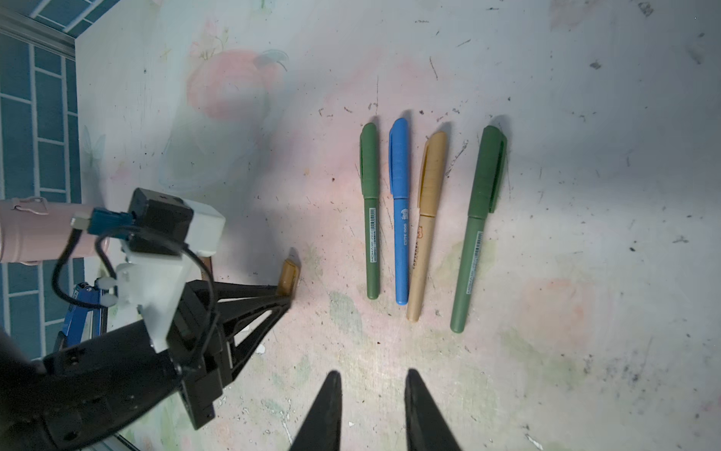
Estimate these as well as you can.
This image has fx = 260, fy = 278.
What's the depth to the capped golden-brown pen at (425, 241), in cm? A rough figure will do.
20 cm.

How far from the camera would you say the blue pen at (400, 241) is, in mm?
Depth: 207 mm.

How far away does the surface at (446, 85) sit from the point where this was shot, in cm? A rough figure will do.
I'd say 20 cm.

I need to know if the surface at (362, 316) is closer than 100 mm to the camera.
No.

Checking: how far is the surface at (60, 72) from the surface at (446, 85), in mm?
roughly 785 mm

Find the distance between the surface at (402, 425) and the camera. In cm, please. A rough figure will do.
About 22 cm.

